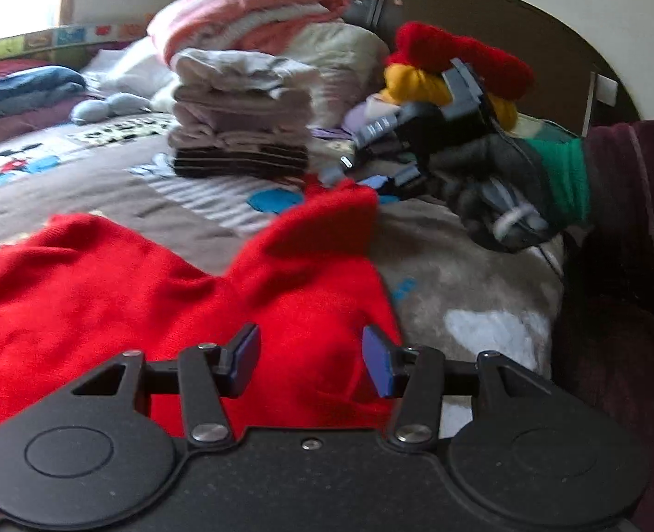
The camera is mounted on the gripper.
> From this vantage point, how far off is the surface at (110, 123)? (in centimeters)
73.2 cm
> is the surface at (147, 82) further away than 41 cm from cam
yes
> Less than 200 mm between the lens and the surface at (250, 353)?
yes
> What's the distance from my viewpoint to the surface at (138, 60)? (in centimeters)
95.4 cm
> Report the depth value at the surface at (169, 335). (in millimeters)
188 mm
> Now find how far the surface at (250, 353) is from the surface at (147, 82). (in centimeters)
122.7 cm
